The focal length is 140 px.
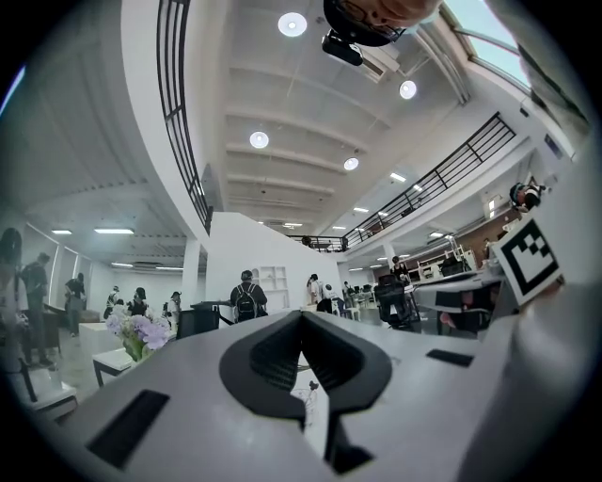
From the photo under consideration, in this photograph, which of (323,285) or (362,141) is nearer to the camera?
(323,285)

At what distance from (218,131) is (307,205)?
6.647 meters

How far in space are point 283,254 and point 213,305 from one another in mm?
2641

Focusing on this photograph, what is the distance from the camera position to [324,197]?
29.412 ft

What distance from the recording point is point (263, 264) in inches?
164.33

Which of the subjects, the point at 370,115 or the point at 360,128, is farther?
the point at 360,128

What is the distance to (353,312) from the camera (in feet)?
13.598

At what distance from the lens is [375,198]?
8.094m

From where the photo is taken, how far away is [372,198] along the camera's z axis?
803.0 centimetres

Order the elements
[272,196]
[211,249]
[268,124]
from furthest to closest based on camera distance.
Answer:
[272,196] → [268,124] → [211,249]

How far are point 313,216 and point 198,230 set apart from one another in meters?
8.755

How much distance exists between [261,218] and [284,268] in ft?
21.698

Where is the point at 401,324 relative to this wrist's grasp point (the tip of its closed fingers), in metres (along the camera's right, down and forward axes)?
(1.879, 1.514, 2.011)

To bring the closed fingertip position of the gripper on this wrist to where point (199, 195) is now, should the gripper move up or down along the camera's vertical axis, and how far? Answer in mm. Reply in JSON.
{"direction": "up", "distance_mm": 1290}

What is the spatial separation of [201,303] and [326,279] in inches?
150.93

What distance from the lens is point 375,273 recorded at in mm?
10389

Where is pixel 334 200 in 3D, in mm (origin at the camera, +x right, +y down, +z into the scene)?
(2157, -2632, 8786)

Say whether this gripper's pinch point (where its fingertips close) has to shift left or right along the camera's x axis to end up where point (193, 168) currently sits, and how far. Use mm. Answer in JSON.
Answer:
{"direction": "left", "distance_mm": 2434}

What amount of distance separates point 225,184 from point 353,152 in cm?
630.0

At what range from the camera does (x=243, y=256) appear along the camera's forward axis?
13.320ft

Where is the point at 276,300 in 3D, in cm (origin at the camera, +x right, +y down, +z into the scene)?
(-70.2, 170.5, 384.5)

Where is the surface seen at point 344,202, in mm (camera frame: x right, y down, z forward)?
(2621, -2278, 8112)

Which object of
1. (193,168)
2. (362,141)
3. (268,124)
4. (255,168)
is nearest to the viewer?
(193,168)

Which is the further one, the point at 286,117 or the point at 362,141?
the point at 362,141

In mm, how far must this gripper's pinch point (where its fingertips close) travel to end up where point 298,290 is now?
4398

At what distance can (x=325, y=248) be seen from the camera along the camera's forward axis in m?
8.153

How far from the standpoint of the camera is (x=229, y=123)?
4061 mm
